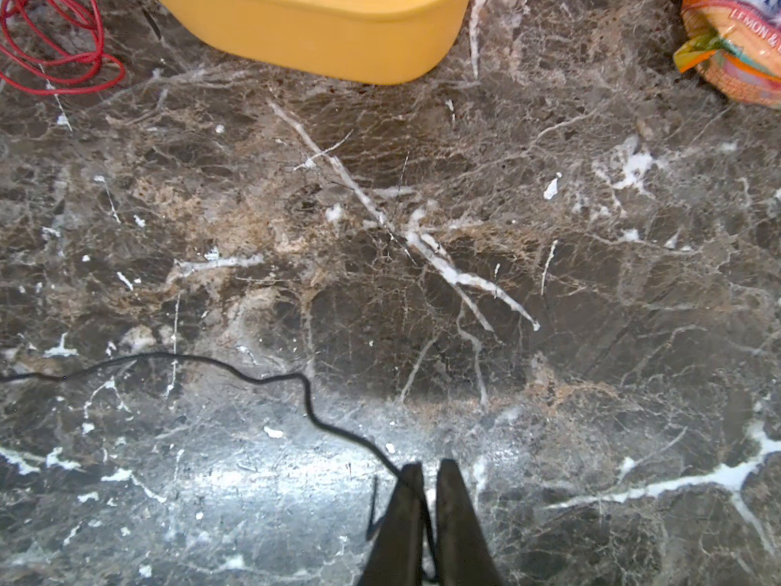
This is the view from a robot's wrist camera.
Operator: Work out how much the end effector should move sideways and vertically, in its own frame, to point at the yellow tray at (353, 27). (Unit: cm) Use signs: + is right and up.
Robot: -2.6, 10.8
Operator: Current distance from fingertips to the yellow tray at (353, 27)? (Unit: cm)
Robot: 14.2
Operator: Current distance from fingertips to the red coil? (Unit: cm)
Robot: 24.7
